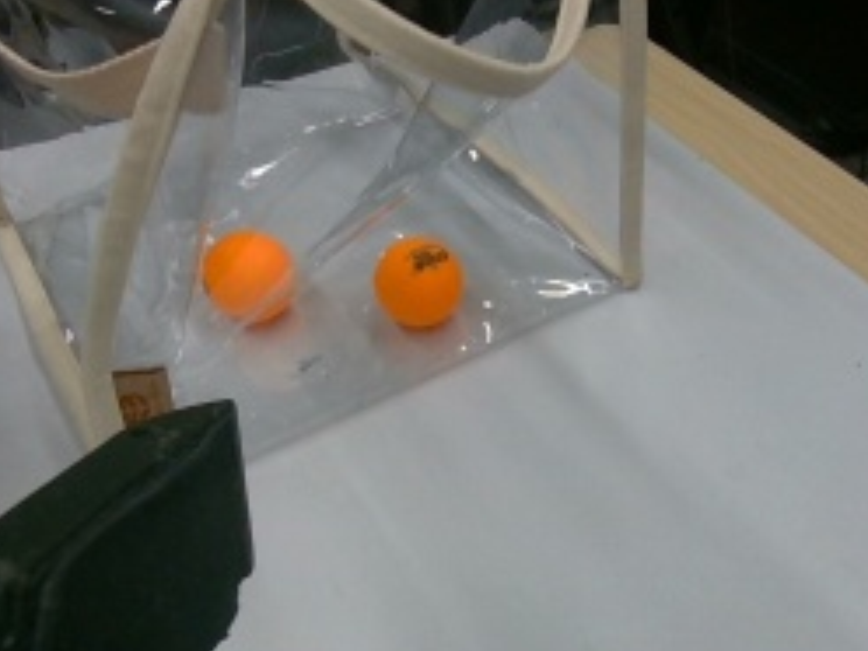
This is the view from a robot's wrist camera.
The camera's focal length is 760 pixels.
How must the bag at x=309, y=190 translate in the camera frame (left/right, up/down, forward/back) to arrive where the orange ball at x=418, y=271 is? Use cm. -> 7.3 right; 5.5 down; 7.5 back
Is the orange ball less than 5 centimetres wide? True or false? -> true
